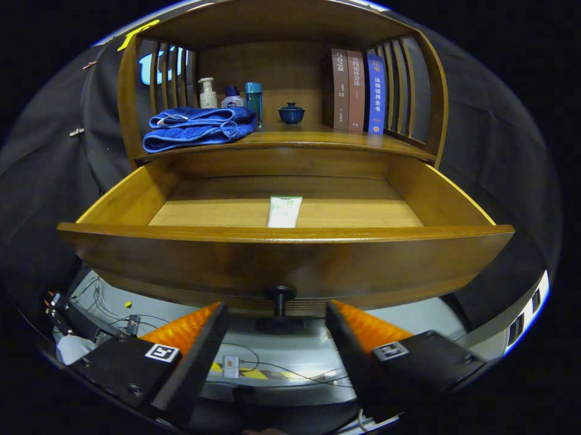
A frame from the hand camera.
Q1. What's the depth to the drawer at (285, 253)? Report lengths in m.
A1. 0.128 m

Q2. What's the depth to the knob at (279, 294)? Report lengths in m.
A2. 0.150 m

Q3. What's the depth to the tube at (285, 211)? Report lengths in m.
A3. 0.304 m

